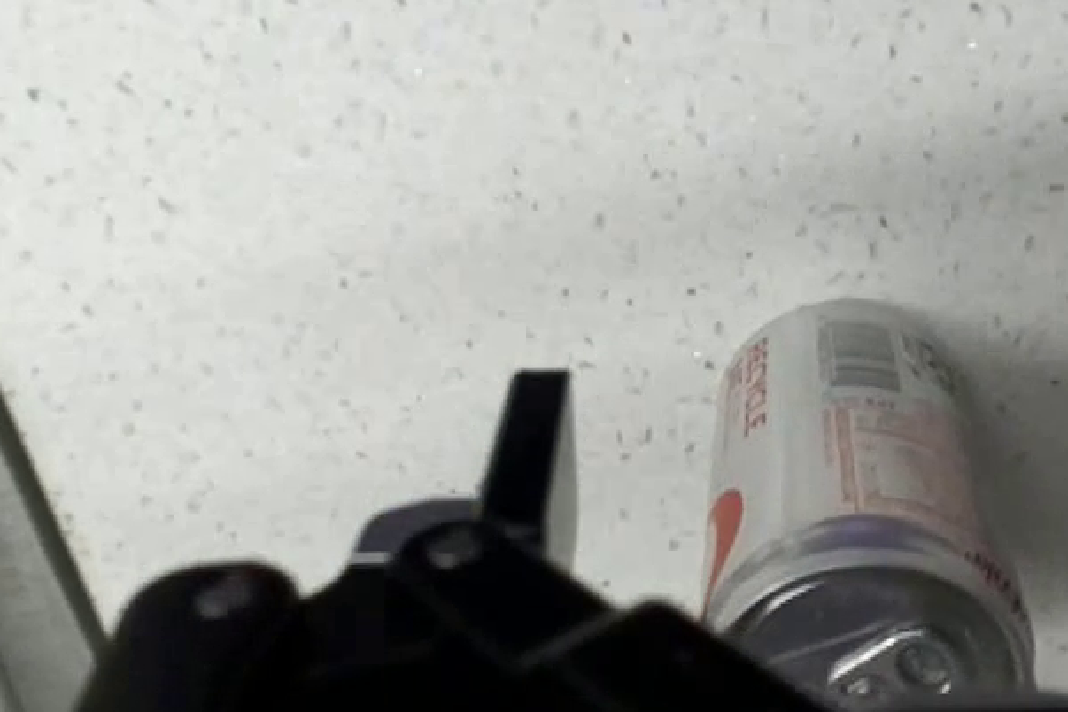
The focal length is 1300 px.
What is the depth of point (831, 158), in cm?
28.6
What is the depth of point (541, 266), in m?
0.301
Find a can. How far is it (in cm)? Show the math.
Pixel: (845, 461)
Endpoints: (707, 520), (976, 490)
Size in the image = sqrt((976 - 707)^2 + (520 - 490)^2) = 271 px
Physical size: about 5.0 cm
Distance from the camera = focal length * physical size / size in the image = 1300 * 5.0 / 271 = 24.0 cm
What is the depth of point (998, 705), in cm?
9.9
